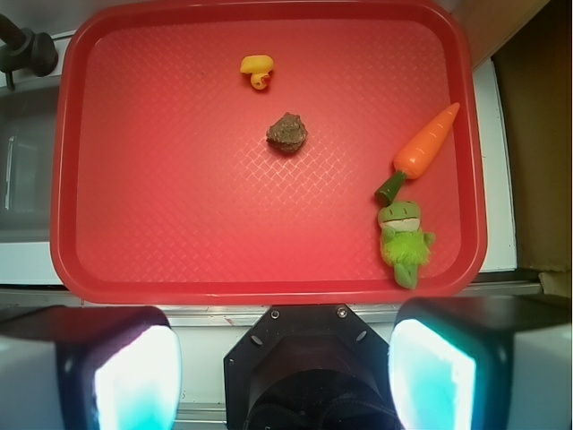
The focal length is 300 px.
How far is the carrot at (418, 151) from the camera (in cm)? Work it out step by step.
Actual size ≈ 2.9 cm
Edges: (408, 141), (430, 163)
Apparent size = √((430 − 408)² + (163 − 141)²) = 31 px
Distance = focal length × actual size ÷ apparent size = 300 × 2.9 ÷ 31 = 28.1 cm
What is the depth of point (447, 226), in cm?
28.6
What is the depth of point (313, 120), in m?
0.30
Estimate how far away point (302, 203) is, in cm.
29.2
